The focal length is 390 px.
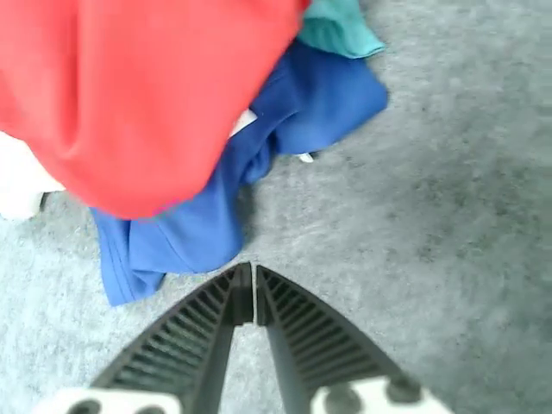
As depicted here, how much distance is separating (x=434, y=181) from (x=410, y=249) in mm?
43

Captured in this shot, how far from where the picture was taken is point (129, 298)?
0.258 metres

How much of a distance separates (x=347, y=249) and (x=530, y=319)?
10.6 centimetres

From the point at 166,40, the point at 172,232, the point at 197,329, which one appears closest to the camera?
the point at 197,329

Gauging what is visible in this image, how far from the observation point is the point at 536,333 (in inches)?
8.50

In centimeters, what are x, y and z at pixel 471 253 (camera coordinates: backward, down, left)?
(-22.6, 2.6, -11.3)

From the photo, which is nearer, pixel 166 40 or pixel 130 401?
pixel 130 401

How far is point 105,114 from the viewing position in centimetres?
13.0

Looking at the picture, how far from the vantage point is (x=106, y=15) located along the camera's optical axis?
127 mm

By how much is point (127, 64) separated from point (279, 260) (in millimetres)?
152

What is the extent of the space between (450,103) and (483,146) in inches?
1.24

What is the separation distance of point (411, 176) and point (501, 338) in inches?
4.09

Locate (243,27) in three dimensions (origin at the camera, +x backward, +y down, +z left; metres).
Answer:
(-0.132, -0.061, 0.011)

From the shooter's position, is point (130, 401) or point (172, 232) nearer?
point (130, 401)

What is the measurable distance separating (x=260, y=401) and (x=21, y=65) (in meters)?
0.216

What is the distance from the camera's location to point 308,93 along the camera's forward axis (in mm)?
223

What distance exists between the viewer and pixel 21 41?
0.131m

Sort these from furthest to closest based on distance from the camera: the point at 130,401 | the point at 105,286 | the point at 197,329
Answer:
1. the point at 105,286
2. the point at 197,329
3. the point at 130,401

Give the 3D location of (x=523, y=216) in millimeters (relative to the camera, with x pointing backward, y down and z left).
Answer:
(-221, 5, -141)

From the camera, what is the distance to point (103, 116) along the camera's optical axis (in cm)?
12.9

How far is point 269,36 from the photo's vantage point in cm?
13.5

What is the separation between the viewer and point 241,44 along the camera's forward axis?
0.439 ft

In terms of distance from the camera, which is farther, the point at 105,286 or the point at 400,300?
the point at 105,286
